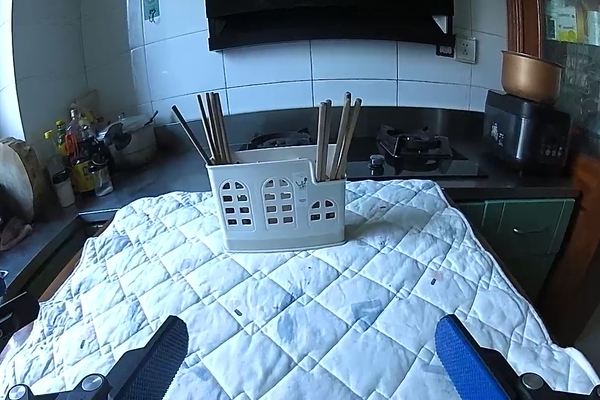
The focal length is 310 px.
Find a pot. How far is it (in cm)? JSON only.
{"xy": [530, 78], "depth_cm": 65.8}
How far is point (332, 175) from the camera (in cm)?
41.6
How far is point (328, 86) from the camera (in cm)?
106.6
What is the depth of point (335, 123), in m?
1.116
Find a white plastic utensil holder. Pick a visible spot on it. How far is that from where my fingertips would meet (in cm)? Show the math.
Where the fingertips would meet: pixel (311, 317), depth ≈ 12.9 cm
White plastic utensil holder: pixel (273, 206), depth ≈ 43.4 cm
Ahead = object depth - fingertip depth = 43.4 - 12.9 = 30.5 cm
Right of the fingertips ≈ -5.2 cm
Down from the fingertips ≈ -7.3 cm
Straight-line distance = sqrt(ahead^2 + right^2 + down^2) = sqrt(30.5^2 + (-5.2)^2 + (-7.3)^2) = 31.8 cm
